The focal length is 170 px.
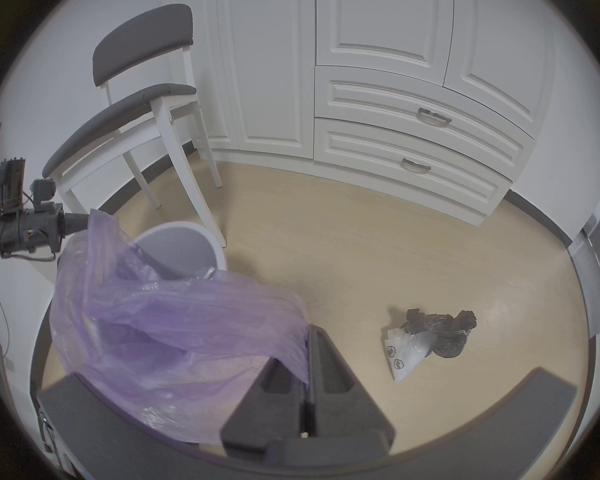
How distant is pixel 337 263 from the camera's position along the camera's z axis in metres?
0.454

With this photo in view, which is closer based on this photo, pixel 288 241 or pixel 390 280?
pixel 390 280

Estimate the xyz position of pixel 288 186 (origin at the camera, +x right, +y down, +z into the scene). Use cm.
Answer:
(-4.9, -22.7, 70.2)

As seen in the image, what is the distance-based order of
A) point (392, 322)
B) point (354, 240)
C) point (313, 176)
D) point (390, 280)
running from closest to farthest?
point (392, 322), point (390, 280), point (354, 240), point (313, 176)

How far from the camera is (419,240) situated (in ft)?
1.624

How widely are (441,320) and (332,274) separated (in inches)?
10.64

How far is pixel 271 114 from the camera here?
58.9 cm

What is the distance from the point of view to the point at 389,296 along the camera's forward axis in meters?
0.385

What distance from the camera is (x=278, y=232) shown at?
1.752 feet

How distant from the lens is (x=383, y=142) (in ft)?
1.661

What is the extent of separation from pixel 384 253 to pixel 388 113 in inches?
17.67

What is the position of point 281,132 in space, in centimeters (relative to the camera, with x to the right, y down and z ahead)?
(-7.7, -45.3, 63.5)

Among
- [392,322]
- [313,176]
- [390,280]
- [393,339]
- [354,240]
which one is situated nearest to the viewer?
[393,339]

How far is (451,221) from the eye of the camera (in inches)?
21.77

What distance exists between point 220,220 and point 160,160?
82.8 cm

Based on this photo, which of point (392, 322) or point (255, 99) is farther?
point (255, 99)

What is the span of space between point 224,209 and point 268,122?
1.345ft

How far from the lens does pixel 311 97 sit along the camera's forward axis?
19.04 inches

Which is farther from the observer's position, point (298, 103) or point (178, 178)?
point (178, 178)

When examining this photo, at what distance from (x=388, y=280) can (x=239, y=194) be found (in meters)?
0.637

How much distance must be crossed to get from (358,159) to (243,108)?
542 mm

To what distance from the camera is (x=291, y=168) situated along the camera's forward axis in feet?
2.534

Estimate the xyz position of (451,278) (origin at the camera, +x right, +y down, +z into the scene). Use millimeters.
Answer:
(462, 118, 398)
